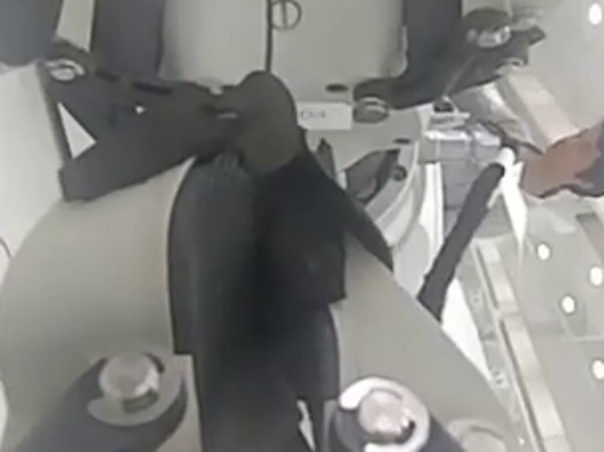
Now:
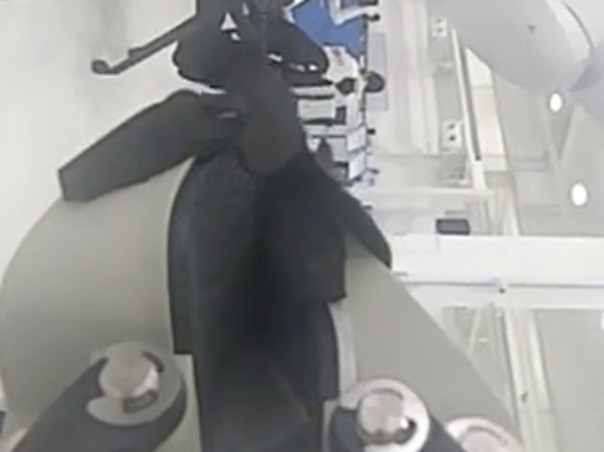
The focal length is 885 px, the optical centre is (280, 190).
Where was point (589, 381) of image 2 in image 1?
out of view
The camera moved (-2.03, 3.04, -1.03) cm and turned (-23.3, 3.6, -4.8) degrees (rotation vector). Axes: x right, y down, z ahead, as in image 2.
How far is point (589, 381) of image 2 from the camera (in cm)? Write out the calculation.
Match in image 1: out of view, so can't triangulate
Depth ≈ 575.4 cm
